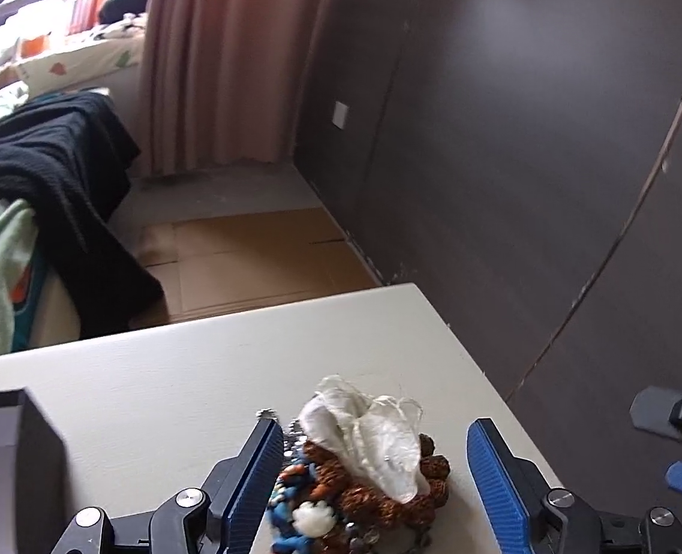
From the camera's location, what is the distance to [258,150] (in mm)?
1505

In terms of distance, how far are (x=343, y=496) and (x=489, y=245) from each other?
0.624 metres

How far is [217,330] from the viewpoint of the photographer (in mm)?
265

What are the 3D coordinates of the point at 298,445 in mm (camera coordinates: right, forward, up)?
(-26, 197, -96)

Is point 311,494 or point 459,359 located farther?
point 459,359

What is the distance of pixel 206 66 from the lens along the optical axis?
117.2cm

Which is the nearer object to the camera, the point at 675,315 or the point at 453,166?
the point at 675,315

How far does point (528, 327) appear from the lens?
600 millimetres

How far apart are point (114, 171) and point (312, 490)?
3.405 feet

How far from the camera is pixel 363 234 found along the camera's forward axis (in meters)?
1.140

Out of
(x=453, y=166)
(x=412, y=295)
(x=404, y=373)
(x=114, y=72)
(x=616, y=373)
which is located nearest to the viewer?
(x=404, y=373)

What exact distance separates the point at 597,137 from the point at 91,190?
1060 millimetres

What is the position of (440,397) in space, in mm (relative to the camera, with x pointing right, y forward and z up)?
(70, 245, -85)

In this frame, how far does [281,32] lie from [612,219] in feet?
4.260

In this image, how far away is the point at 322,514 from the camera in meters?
0.145

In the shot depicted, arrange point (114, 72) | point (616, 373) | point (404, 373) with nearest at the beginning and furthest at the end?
point (404, 373) < point (616, 373) < point (114, 72)

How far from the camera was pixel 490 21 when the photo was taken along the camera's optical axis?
576 millimetres

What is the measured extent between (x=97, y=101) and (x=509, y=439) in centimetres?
121.5

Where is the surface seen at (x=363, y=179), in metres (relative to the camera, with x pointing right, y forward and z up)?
(0.066, 1.104, 0.299)

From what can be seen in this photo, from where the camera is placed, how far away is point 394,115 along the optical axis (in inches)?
36.17

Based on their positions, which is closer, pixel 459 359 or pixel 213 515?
pixel 213 515

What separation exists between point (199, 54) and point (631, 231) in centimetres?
140.5

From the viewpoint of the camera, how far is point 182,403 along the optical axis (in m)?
0.213
